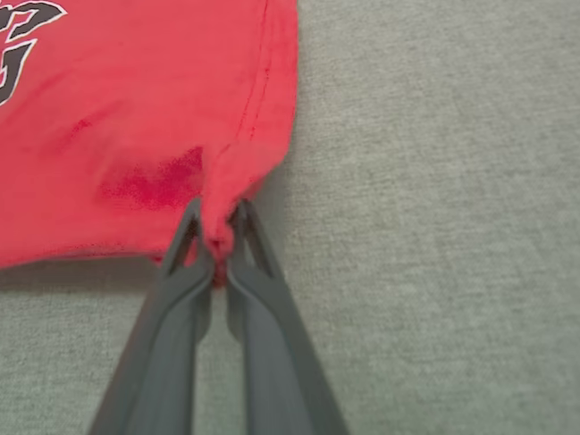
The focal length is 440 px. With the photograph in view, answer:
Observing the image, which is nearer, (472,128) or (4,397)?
(4,397)

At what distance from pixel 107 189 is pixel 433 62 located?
5.41 inches

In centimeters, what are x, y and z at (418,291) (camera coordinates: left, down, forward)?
(-3.6, 2.1, 13.4)

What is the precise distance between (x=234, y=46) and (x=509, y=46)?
0.11 metres

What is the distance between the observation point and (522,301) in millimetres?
130

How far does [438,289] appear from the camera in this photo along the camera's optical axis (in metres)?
0.13

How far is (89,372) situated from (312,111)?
122 mm

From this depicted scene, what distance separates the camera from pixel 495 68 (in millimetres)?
175

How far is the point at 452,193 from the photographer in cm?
14.9

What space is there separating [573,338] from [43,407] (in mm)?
150

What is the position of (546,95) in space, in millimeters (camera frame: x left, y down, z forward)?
(-91, -44, 166)

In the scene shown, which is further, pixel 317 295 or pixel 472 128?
pixel 472 128

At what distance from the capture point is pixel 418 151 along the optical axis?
0.520ft

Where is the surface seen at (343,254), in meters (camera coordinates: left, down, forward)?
(-0.016, 0.011, 0.141)

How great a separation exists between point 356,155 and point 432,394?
79mm

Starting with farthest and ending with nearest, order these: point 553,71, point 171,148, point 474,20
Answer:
1. point 474,20
2. point 553,71
3. point 171,148

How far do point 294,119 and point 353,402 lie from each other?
102mm

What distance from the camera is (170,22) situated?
0.21 metres

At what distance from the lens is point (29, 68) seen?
0.20 metres

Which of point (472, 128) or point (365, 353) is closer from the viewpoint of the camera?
point (365, 353)

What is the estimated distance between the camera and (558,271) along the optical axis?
13.3 centimetres

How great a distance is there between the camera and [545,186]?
14.7 cm

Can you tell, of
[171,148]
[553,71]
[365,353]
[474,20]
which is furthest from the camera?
[474,20]
